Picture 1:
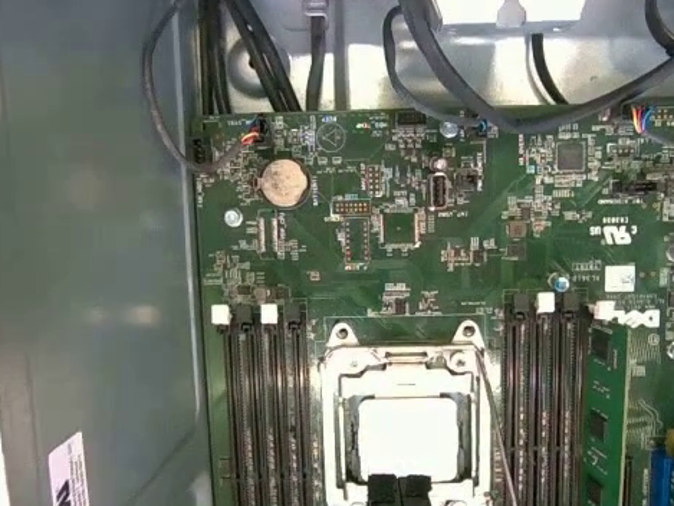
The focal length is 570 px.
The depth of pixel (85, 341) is 163 millimeters.
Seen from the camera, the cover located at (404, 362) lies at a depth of 246 millimeters.
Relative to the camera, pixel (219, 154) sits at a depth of 251 millimeters.
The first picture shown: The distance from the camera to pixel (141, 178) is 205 millimeters.
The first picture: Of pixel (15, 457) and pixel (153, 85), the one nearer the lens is pixel (15, 457).
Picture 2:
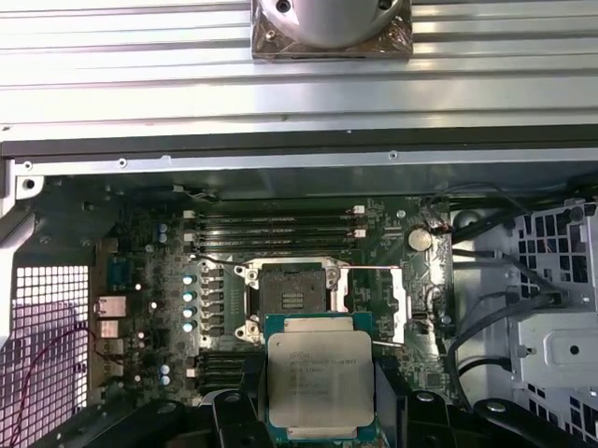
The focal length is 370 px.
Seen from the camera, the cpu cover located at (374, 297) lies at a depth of 327 millimeters.
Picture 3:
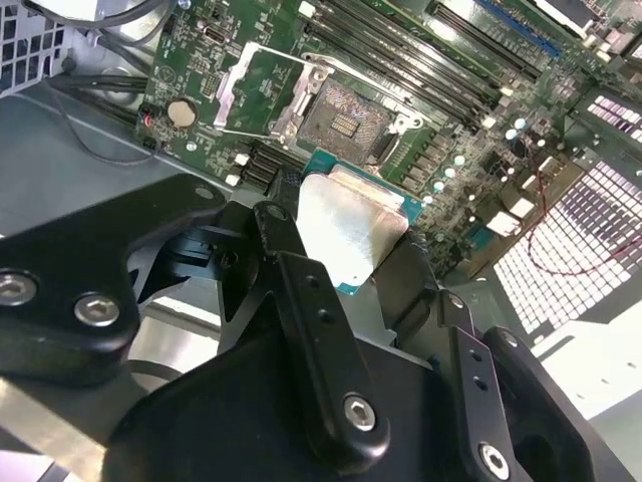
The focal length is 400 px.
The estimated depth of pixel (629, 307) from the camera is 217 millimeters.
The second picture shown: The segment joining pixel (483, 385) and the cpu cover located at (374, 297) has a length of 128 millimeters.
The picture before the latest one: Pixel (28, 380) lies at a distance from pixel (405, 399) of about 236 millimeters.
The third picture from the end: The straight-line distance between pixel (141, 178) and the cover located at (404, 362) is 129 millimeters.
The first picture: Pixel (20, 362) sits 132 millimeters from the camera.
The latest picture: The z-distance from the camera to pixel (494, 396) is 82 millimeters.
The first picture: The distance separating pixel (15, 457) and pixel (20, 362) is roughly 21 millimeters.
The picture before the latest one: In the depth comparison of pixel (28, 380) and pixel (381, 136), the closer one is pixel (381, 136).
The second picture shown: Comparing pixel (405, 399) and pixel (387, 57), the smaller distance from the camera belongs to pixel (405, 399).
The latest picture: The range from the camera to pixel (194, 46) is 275 millimeters.
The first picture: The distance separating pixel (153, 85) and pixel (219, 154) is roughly 48 millimeters.
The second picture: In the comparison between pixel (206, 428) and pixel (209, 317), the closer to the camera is pixel (206, 428).
